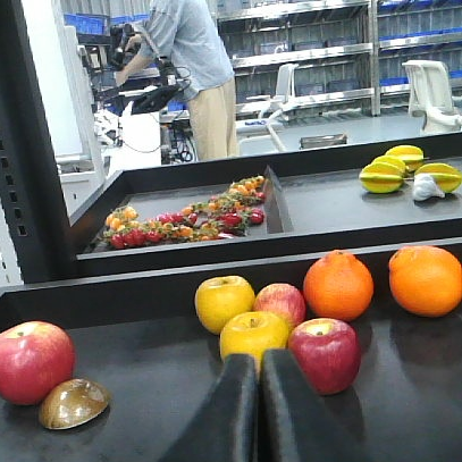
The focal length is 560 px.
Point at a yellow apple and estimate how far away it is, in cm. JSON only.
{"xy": [223, 297], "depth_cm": 73.7}
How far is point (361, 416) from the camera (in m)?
0.573
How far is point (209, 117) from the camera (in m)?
3.293
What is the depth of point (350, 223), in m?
1.154
